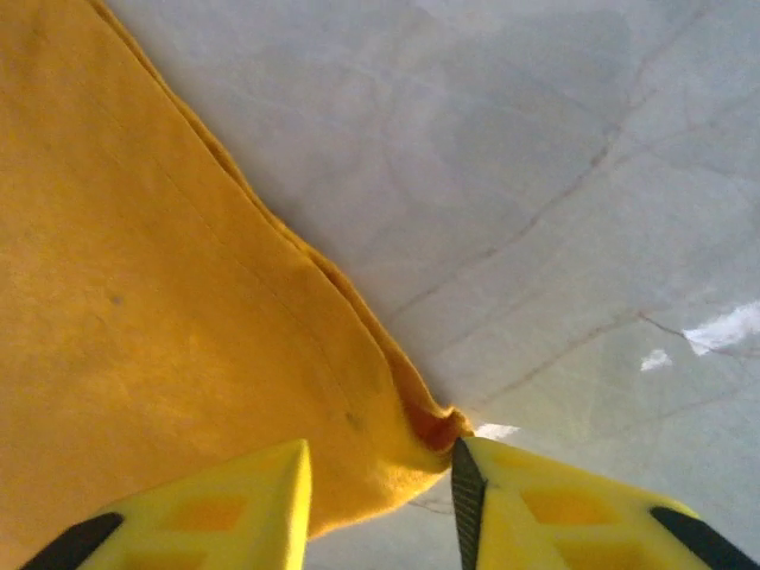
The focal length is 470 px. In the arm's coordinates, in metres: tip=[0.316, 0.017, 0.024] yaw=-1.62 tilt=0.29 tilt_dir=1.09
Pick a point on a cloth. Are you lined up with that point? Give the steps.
Cloth: pixel (181, 337)
Going straight down, the gripper lands at: (391, 438)
Error right in the image ≈ -0.053 m
Error up in the image ≈ 0.016 m
Image right, in the arm's axes = (cos(yaw), sin(yaw)) = (cos(-1.62), sin(-1.62)) = (-0.049, -0.999)
Image up, in the arm's axes = (-sin(yaw), cos(yaw)) = (0.999, -0.049)
Move = error right × image right + error up × image up = -0.053 × (-0.049, -0.999) + 0.016 × (0.999, -0.049) = (0.019, 0.052) m
New position = tip + move = (0.316, 0.017) + (0.019, 0.052) = (0.335, 0.069) m
Length of the move = √(0.019² + 0.052²) = 0.055 m
Lined up (within 0.02 m)? 0.055 ≥ 0.02, so no
